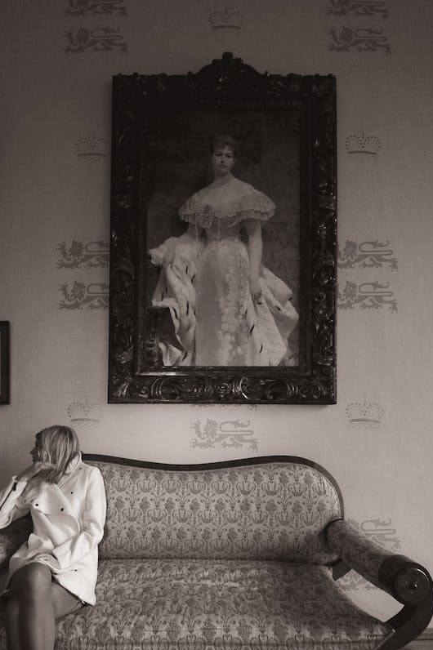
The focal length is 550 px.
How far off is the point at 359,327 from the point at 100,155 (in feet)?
5.44

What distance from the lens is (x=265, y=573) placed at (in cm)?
230

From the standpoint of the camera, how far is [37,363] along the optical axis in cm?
286

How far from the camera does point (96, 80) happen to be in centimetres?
302

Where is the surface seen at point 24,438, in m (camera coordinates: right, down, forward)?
(-1.01, 0.60, 2.82)

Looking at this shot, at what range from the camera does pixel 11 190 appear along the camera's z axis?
2963 millimetres

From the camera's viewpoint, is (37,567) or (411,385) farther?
(411,385)

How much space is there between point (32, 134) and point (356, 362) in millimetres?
2126

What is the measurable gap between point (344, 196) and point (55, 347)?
68.3 inches

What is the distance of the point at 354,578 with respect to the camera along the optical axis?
278 centimetres

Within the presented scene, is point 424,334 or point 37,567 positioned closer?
point 37,567

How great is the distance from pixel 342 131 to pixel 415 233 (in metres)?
0.67

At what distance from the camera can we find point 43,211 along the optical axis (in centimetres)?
295

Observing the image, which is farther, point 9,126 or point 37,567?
point 9,126

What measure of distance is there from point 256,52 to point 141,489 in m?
2.37

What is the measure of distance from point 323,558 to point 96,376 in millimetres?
1423

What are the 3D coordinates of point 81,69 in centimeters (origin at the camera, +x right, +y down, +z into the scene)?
(-73, -138, 302)

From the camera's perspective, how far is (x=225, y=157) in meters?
2.96

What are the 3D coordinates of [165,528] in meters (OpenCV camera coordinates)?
(-0.24, 0.95, 2.49)

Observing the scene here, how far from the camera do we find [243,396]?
9.18 ft

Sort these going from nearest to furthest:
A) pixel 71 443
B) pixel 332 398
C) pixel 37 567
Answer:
pixel 37 567 < pixel 71 443 < pixel 332 398

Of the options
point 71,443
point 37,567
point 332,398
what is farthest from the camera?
point 332,398

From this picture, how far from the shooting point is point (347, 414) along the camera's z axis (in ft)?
9.42
